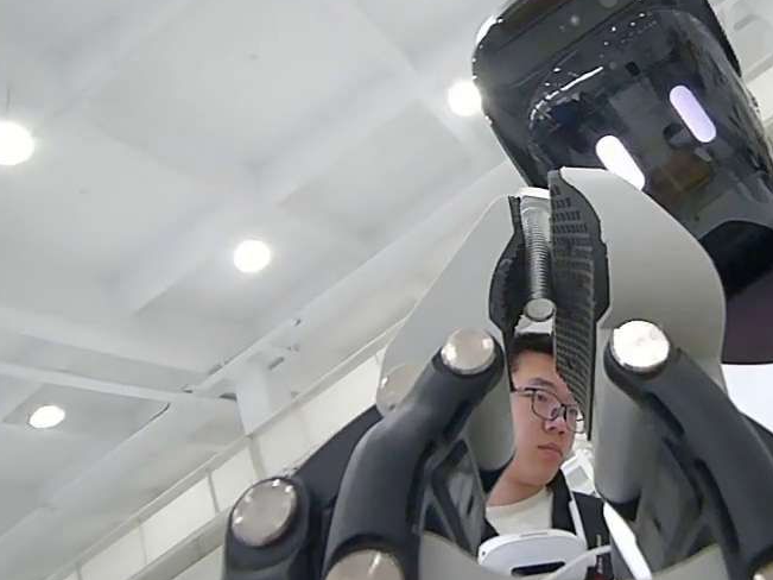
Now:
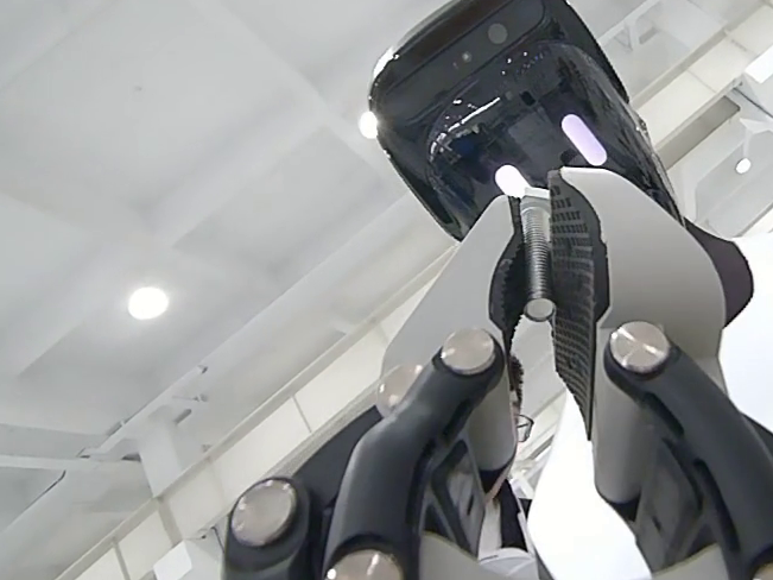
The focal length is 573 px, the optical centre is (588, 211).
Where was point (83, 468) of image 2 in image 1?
[186, 402]
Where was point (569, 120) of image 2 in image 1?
[677, 92]
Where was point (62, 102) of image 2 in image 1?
[188, 65]
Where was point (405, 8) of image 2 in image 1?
out of view
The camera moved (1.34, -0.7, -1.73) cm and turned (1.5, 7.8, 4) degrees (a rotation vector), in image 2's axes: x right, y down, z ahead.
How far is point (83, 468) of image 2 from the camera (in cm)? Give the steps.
Match in image 1: (186, 402)
Lens distortion: too large to triangulate
Depth by eye ≈ 403.6 cm
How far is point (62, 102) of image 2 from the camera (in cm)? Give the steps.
Match in image 1: (188, 65)
Lens distortion: too large to triangulate
Depth by eye ≈ 273.1 cm
